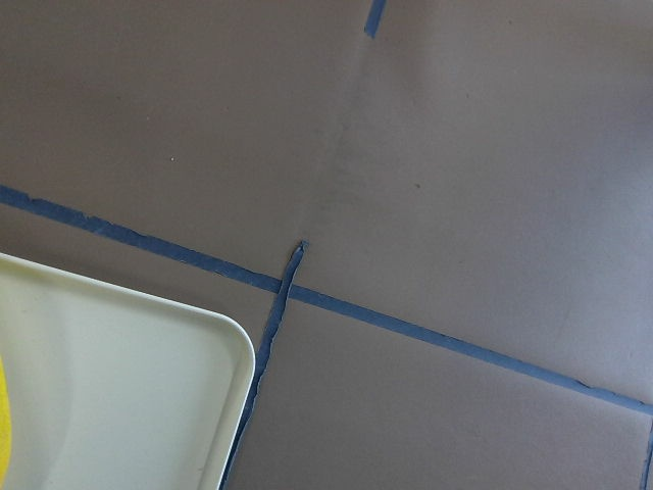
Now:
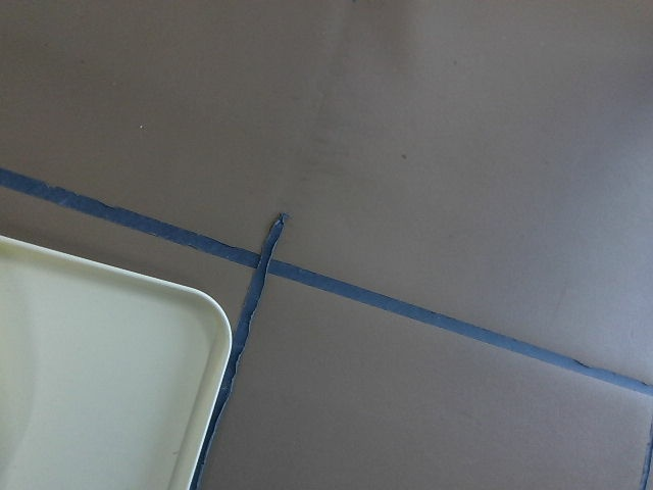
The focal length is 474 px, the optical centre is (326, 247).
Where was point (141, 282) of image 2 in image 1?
[171, 307]
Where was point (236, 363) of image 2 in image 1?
[257, 384]
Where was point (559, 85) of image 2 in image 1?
[566, 116]
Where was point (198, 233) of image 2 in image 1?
[224, 260]
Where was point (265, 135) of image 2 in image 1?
[288, 166]
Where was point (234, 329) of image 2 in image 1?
[256, 351]
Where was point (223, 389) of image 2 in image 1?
[246, 409]
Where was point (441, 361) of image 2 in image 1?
[450, 382]
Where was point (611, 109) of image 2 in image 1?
[615, 139]
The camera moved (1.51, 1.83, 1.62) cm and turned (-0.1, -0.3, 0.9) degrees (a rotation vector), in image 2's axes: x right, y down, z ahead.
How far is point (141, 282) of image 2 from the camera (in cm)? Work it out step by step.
Same point in image 1: (171, 307)
Lens distortion: small
Corrected for the turn = (171, 307) rotated by (0.1, 0.3, -0.9) degrees = (175, 308)
Disparity in x = 175 − 141 = 34 px
Pixels from centre = 175 − 326 = -151 px
Depth = (focal length × move right − pixels from centre × move ahead) / disparity = (474 × 1.51 − (-151) × 1.62) / 34 = (715.74 − (-244.62)) / 34 = 960.36 / 34 = 28.2 cm
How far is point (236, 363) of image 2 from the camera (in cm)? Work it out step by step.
Same point in image 1: (257, 384)
Lens distortion: small
Corrected for the turn = (257, 384) rotated by (0.1, 0.3, -0.9) degrees = (262, 384)
Disparity in x = 262 − 236 = 26 px
Pixels from centre = 262 − 326 = -64 px
Depth = (focal length × move right − pixels from centre × move ahead) / disparity = (474 × 1.51 − (-64) × 1.62) / 26 = (715.74 − (-103.68)) / 26 = 819.42 / 26 = 31.5 cm
